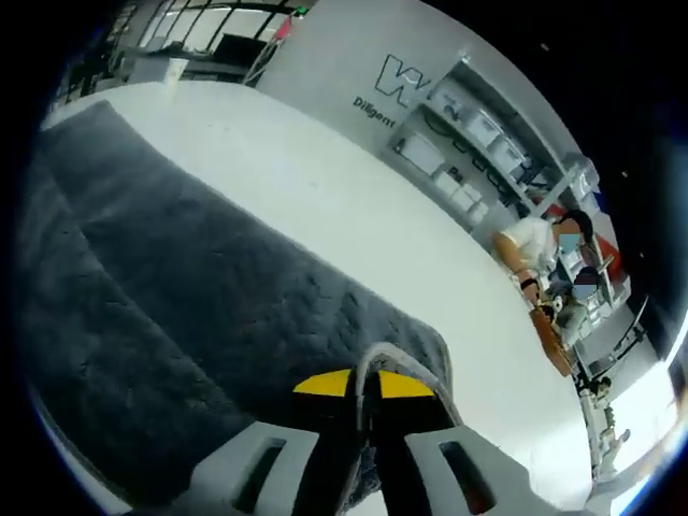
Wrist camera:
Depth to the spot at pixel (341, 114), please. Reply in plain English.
The camera is separated from the spot at pixel (341, 114) by 82.5 inches.

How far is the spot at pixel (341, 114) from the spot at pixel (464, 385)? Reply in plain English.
The spot at pixel (341, 114) and the spot at pixel (464, 385) are 103.7 inches apart.

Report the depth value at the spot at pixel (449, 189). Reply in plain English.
The range from the camera to the spot at pixel (449, 189) is 80.5 inches.

